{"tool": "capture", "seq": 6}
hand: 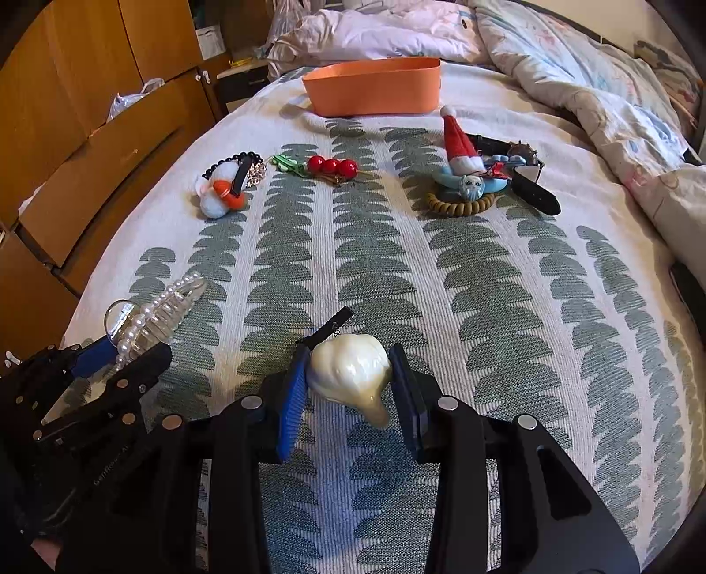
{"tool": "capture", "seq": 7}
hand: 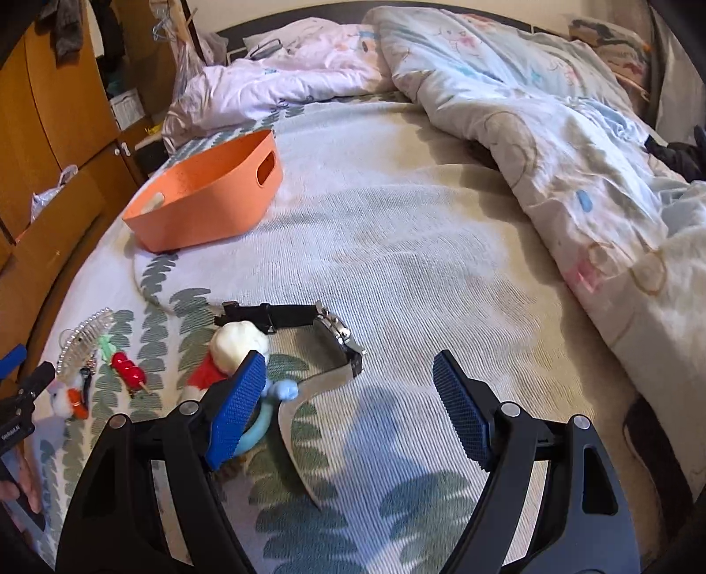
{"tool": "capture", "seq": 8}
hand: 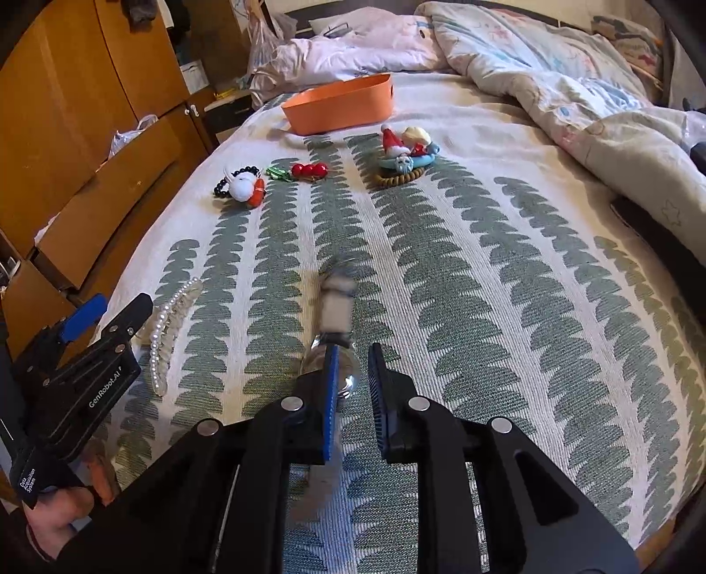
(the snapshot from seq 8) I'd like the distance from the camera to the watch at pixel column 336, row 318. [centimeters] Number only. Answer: 18.6
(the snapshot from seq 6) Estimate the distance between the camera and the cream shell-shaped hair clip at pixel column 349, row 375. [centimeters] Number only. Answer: 9.5
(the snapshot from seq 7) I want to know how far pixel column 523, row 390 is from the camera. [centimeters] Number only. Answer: 12.9
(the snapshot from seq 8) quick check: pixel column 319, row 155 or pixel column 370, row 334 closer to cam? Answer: pixel column 370, row 334
